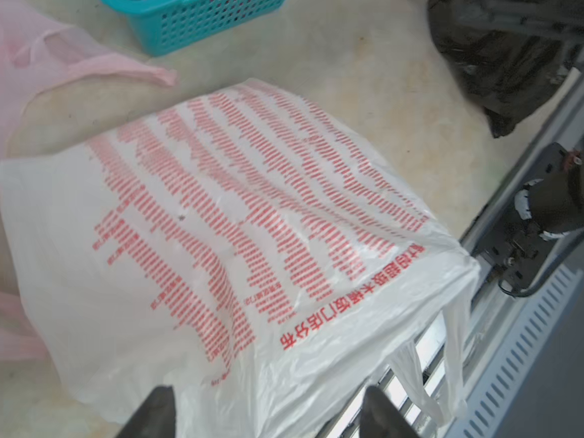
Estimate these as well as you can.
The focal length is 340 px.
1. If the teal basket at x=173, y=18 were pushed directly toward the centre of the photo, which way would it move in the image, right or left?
Right.
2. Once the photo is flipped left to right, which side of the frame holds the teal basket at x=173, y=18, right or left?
Right.
